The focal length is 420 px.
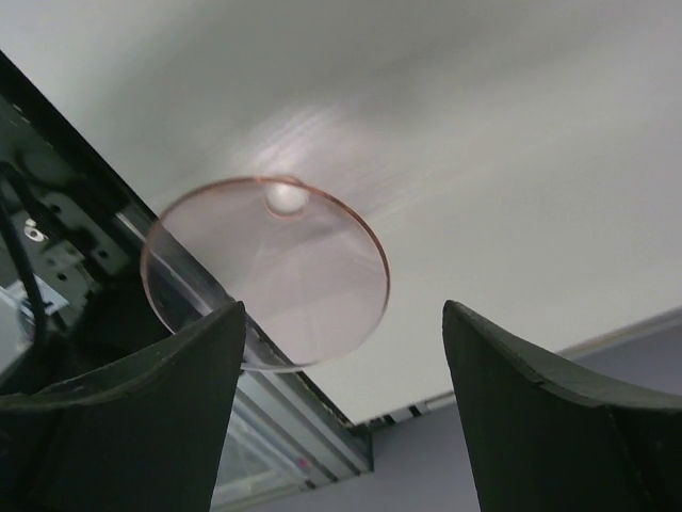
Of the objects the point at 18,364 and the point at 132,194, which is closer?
the point at 18,364

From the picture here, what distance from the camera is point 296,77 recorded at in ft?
0.784

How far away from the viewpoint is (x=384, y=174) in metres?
0.275

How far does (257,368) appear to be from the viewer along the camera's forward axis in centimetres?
35.9

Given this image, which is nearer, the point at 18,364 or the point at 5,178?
the point at 18,364

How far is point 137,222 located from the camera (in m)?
0.288

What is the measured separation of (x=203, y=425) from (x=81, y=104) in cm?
22.7

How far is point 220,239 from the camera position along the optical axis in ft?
0.983

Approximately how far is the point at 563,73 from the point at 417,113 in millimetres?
87

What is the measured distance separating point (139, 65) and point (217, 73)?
44 millimetres

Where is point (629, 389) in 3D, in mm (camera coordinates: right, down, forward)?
(48, 22, 70)

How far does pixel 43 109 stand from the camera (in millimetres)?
244

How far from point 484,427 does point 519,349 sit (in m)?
0.024

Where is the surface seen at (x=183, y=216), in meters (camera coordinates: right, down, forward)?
(-0.112, -0.030, 0.287)

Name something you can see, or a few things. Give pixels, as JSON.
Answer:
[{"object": "clear pink dripper", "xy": [265, 272]}]

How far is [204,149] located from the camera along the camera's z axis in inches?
10.32

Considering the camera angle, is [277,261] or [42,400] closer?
[42,400]

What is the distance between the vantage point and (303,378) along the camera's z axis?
1.278 feet
